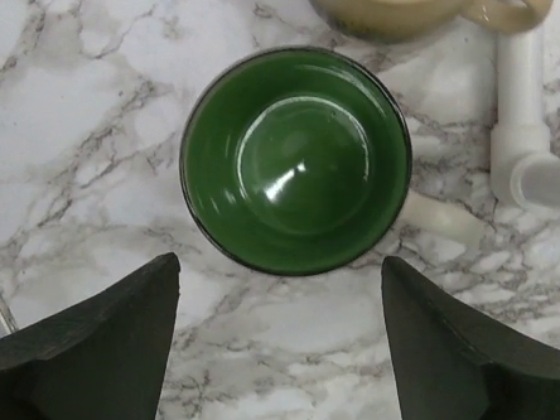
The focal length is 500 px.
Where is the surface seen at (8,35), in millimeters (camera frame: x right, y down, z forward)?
(-182, -117, 335)

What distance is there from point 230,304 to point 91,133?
14.8cm

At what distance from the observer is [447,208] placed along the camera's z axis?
0.227 meters

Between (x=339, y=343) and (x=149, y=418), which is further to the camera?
(x=339, y=343)

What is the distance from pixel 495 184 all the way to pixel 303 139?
4.77 inches

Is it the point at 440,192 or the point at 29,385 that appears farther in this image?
the point at 440,192

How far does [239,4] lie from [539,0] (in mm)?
178

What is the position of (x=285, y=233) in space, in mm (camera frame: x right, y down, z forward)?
(4, 15, 314)

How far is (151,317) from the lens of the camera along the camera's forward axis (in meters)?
0.122

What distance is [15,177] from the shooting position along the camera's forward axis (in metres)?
0.343

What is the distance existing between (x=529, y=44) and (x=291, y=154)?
15.3 cm

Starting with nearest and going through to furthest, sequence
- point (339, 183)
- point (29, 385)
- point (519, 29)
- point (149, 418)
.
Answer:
point (29, 385)
point (149, 418)
point (519, 29)
point (339, 183)

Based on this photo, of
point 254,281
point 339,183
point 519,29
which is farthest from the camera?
point 254,281

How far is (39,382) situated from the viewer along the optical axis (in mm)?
71

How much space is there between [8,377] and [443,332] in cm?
6.8

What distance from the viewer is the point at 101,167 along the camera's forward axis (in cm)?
33.7

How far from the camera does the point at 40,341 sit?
8.6 cm

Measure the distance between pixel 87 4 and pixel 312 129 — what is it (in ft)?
0.562

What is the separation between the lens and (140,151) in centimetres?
33.3

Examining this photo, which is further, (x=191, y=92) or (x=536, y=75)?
(x=191, y=92)

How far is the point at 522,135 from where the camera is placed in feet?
0.912

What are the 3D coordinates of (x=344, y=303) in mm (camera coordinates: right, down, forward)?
(44, 62, 329)

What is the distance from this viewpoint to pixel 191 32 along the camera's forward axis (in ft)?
1.061
